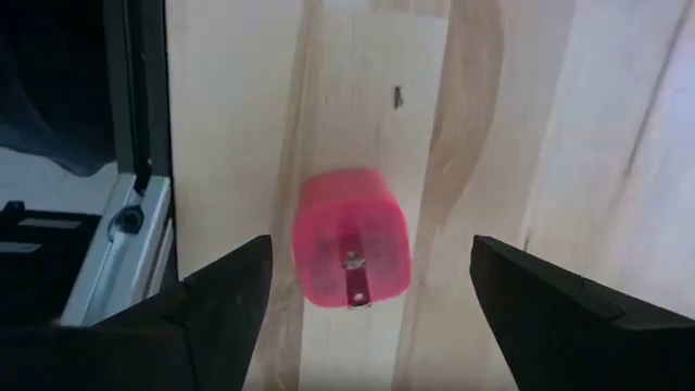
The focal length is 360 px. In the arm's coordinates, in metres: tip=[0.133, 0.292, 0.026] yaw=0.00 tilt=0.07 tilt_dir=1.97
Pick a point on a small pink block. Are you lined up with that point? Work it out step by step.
Small pink block: at (352, 252)
Where the gripper would land: (378, 254)
Gap right in the image ≈ -0.008 m
Gap up in the image ≈ 0.005 m
Image right, in the arm's axes = (cos(yaw), sin(yaw)) = (cos(0.00), sin(0.00)) = (1.000, 0.000)
Image up, in the arm's axes = (-sin(yaw), cos(yaw)) = (0.000, 1.000)
Move = gap right · image right + gap up · image up = -0.008 · (1.000, 0.000) + 0.005 · (0.000, 1.000) = (-0.008, 0.005) m
Goal = tip + move = (0.133, 0.292) + (-0.008, 0.005) = (0.125, 0.297) m
Length of the move = √((-0.008)² + 0.005²) = 0.009 m
Lined up (within 0.02 m)? 0.009 < 0.02, so yes
